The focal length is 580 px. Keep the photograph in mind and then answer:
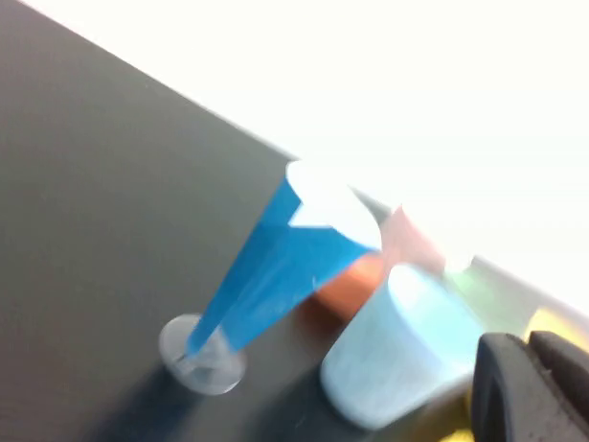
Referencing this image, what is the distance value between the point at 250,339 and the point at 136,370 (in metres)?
0.061

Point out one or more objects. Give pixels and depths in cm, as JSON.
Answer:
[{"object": "blue cup", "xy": [399, 345], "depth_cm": 34.1}]

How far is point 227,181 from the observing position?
0.515 meters

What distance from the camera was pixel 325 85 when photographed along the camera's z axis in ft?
2.110

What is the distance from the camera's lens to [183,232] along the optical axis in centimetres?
41.6

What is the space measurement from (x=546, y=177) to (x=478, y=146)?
0.364ft

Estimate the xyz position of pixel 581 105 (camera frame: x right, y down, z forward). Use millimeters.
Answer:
(336, -134, 684)

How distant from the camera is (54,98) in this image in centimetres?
44.0

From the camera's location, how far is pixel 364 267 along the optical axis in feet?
1.563

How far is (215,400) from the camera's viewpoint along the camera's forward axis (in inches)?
12.47

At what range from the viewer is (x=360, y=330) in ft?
1.206

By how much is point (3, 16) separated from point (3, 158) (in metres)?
0.190

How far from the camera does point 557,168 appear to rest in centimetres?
73.7

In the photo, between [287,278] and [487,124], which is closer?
[287,278]

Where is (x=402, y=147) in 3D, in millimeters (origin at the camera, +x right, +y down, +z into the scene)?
(130, -89, 699)

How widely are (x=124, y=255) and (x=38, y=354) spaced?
0.316ft

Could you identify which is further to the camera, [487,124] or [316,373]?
[487,124]
